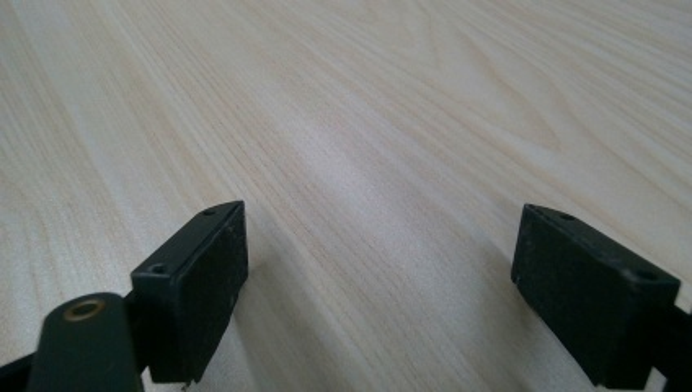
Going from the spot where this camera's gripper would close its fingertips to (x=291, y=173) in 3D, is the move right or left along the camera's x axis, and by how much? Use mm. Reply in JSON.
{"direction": "left", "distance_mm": 27}

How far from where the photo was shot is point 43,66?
0.490 ft

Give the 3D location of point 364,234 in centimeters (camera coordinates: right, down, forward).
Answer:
(0.6, 1.2, 11.0)

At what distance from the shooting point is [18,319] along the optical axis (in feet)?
0.323

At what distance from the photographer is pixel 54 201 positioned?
0.117 metres

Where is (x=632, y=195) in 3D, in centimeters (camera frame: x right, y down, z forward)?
(9.5, 0.0, 11.7)

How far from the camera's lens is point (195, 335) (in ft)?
0.206

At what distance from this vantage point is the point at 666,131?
0.130 m

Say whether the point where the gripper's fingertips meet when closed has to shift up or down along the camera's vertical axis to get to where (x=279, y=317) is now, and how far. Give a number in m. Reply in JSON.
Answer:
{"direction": "down", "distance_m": 0.027}

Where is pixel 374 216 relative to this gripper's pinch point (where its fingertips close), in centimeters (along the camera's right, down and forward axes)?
(0.0, 0.0, 0.1)

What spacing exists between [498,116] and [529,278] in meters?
0.072

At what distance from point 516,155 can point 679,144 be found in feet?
0.198

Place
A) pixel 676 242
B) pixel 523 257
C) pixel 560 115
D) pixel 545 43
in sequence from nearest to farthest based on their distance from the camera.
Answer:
pixel 523 257 → pixel 676 242 → pixel 560 115 → pixel 545 43

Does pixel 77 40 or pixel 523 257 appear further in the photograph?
pixel 77 40

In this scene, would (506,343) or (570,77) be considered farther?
(570,77)

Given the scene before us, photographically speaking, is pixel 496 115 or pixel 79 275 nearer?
pixel 79 275

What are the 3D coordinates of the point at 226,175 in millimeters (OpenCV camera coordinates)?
(-41, -7, 121)

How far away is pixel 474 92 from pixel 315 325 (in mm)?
105

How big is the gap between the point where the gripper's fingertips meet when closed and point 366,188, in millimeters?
11

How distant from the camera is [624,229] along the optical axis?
4.36 inches

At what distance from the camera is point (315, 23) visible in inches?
6.29

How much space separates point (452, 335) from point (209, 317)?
63 mm

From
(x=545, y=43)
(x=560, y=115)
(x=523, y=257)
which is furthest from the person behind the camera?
(x=545, y=43)

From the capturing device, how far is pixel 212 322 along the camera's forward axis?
7.0cm

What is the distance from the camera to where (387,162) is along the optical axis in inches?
4.85

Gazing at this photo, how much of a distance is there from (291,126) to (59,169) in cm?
8.2

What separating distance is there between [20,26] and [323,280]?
185mm
